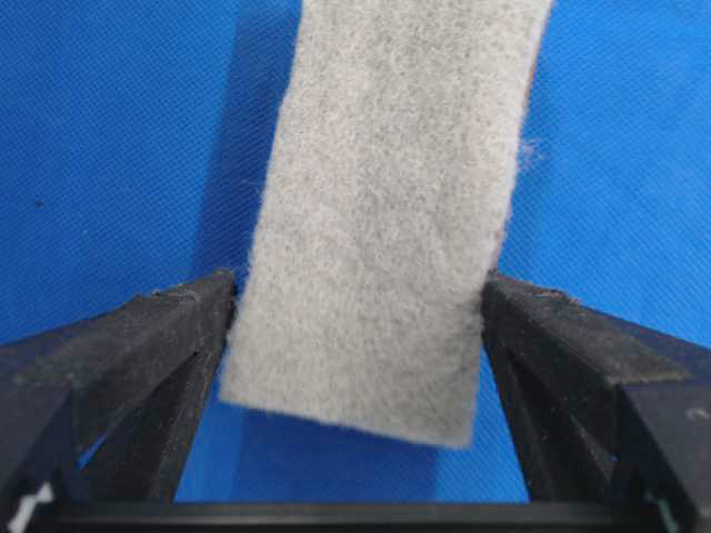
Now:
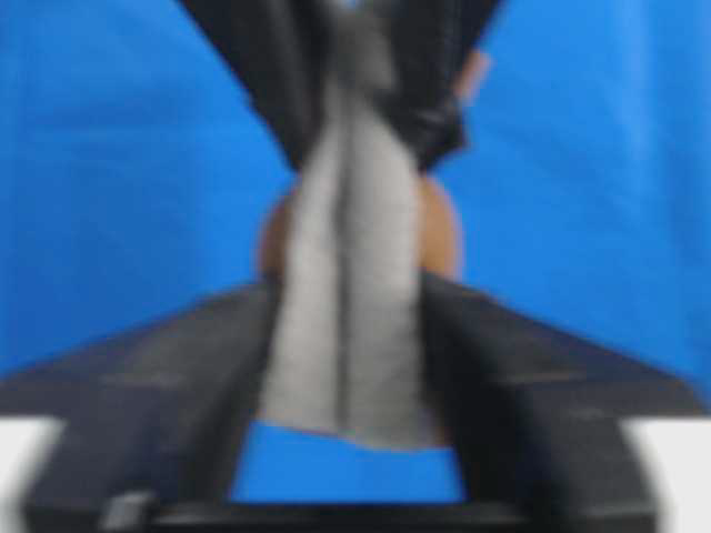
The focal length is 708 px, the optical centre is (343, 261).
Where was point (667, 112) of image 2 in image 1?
out of view
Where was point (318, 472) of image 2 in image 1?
out of view
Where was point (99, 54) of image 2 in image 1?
out of view
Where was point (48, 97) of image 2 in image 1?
out of view
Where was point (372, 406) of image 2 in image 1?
moved
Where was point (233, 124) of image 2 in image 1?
out of view
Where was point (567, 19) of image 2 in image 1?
out of view
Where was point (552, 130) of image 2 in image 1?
out of view
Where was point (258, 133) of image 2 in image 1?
out of view
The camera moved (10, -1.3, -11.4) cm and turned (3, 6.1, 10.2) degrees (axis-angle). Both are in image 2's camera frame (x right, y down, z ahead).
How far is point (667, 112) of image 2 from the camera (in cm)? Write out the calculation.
Match in image 1: out of view, so can't triangulate
Depth: about 27.8 cm
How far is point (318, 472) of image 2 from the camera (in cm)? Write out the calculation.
Match in image 1: out of view, so can't triangulate
Depth: about 27.6 cm
